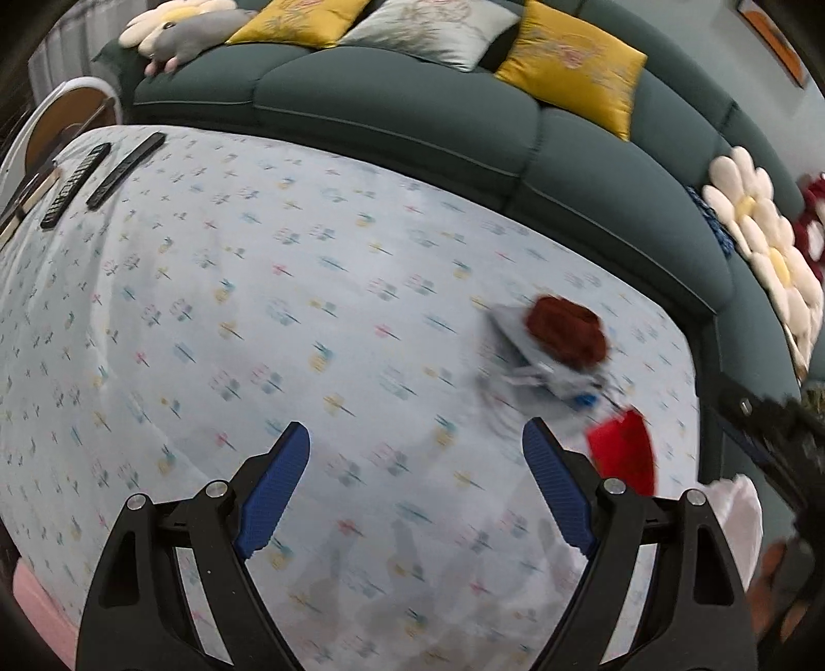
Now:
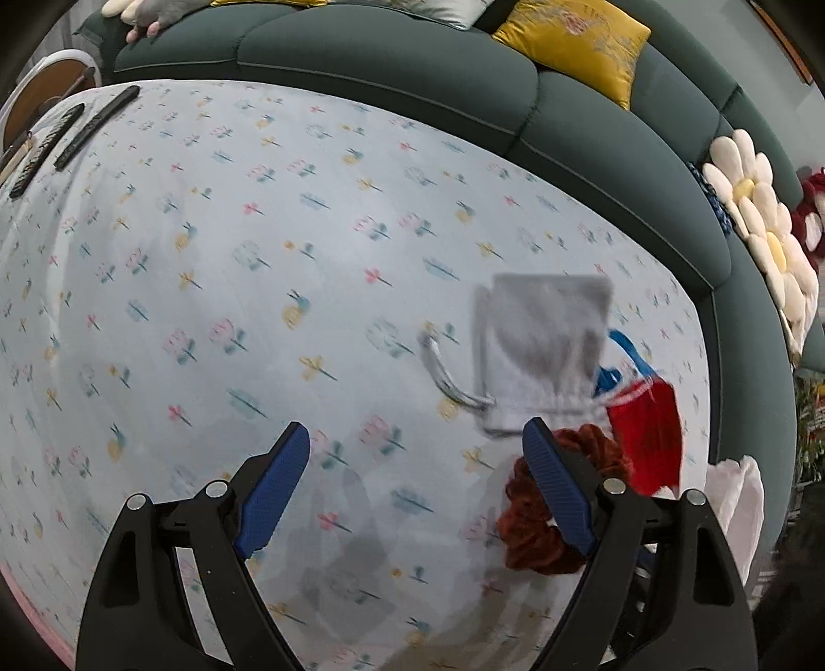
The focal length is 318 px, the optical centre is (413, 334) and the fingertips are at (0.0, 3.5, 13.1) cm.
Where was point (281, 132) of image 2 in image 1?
[301, 196]
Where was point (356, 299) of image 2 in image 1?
[369, 350]
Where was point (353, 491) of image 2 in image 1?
[367, 502]
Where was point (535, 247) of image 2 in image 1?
[523, 298]
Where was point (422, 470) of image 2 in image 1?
[422, 488]
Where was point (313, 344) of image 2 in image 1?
[335, 386]
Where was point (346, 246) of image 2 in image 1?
[361, 305]
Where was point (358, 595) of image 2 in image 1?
[367, 590]
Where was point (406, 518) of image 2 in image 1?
[410, 527]
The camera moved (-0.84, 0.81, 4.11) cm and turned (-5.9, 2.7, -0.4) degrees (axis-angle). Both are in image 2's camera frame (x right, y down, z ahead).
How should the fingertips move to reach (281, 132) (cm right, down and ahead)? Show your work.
Match in image 1: (301, 196)
Lens distortion: too large to triangulate
Depth by eye ≈ 20.8 cm
Right of the camera ≈ -11.0 cm
Down from the camera ≈ -16.8 cm
Offset = (right, down, depth) − fingertips = (-11.0, -16.8, 20.8) − (0.0, 3.5, 13.1) = (-11.0, -20.3, 7.7) cm
If I closed now, would that point be between the fingertips? no
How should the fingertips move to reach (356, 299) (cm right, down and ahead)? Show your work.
Match in image 1: (369, 350)
Lens distortion: small
Without the rotation = (369, 350) rotated by (5.9, -2.7, 0.4) degrees = (354, 317)
Disparity in y = 317 − 299 = 18 px
Pixels from centre = 317 − 334 = -17 px
Depth = (focal length × move down − pixels from centre × move ahead) ÷ disparity = (318 × 0.81 − (-17) × 4.11) ÷ 18 = (257.58 − (-69.87)) ÷ 18 = 327.45 ÷ 18 = 18.2 cm
Right of the camera ≈ -3.4 cm
Down from the camera ≈ -2.1 cm
Offset = (right, down, depth) − fingertips = (-3.4, -2.1, 18.2) − (0.0, 3.5, 13.1) = (-3.4, -5.6, 5.1) cm
If I closed now, would that point be between the fingertips? no
